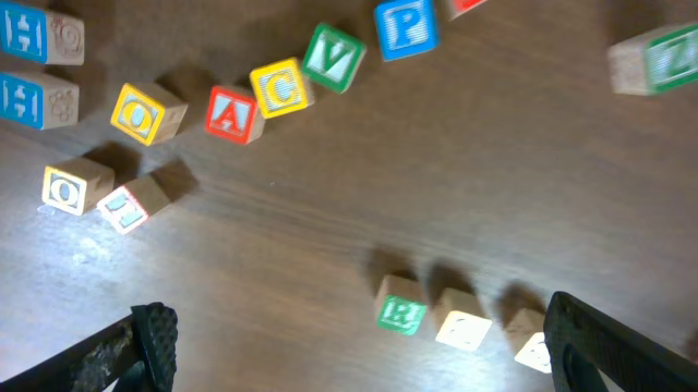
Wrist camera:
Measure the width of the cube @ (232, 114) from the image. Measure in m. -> 0.035 m.
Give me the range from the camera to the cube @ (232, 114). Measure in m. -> 0.226 m.
